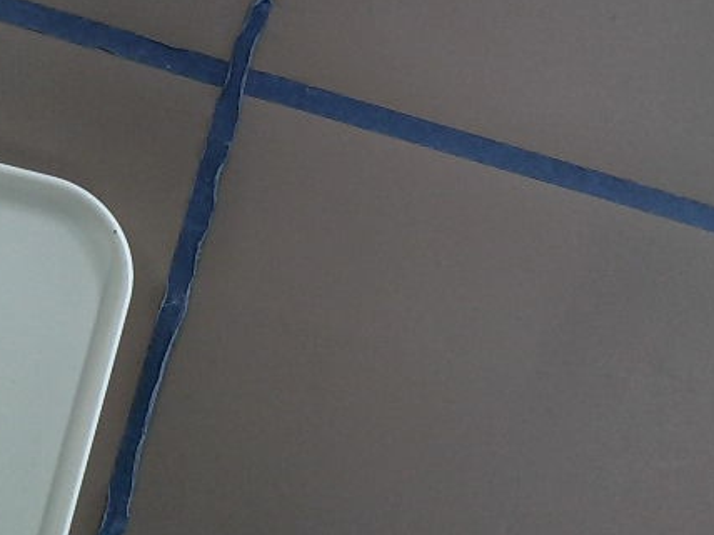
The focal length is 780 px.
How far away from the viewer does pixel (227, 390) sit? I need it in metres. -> 0.280 metres
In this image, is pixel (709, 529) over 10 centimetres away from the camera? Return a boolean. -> true
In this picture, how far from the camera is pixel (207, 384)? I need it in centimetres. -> 27.9 centimetres
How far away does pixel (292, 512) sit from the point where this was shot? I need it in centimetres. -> 28.5 centimetres
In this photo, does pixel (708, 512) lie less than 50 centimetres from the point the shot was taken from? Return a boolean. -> true
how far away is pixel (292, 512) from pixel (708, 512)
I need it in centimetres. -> 16.5 centimetres
